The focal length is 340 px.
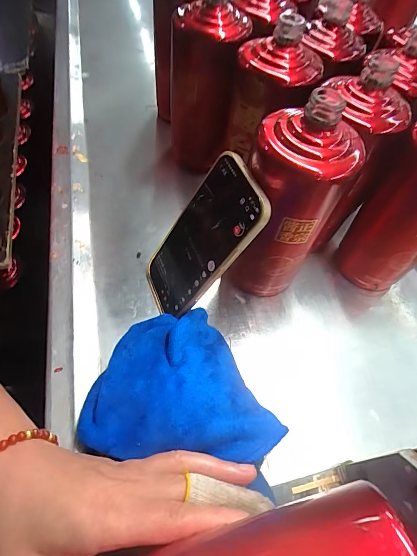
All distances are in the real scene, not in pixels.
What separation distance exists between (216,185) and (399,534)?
25.6cm

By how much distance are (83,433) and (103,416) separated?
0.75 inches

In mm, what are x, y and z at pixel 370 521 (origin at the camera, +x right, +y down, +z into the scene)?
(82, 123, 173)

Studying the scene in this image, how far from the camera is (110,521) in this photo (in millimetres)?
192

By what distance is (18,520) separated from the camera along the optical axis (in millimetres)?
191

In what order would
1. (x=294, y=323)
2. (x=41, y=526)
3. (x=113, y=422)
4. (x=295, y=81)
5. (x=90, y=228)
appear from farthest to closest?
(x=90, y=228) > (x=294, y=323) > (x=295, y=81) > (x=113, y=422) > (x=41, y=526)

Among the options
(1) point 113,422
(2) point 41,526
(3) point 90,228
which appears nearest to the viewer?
(2) point 41,526

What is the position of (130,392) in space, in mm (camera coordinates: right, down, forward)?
(-62, 90, 272)

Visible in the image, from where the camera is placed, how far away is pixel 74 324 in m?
0.330

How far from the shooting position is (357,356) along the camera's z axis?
0.350 m

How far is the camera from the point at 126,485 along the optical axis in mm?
212

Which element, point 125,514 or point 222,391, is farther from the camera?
point 222,391

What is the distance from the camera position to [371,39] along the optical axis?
39.0 centimetres

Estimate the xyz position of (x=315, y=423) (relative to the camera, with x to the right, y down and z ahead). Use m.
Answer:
(0.096, 0.132, 0.310)

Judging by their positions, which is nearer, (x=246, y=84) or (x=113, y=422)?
(x=113, y=422)

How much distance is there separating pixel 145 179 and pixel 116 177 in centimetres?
4.0

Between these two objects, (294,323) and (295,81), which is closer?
(295,81)

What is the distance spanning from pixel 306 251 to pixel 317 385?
0.425 ft

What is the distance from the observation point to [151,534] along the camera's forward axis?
19.3 centimetres

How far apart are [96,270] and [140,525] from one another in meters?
0.249

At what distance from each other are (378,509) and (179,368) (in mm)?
162

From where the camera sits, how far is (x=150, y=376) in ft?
0.910

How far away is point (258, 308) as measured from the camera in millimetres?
373
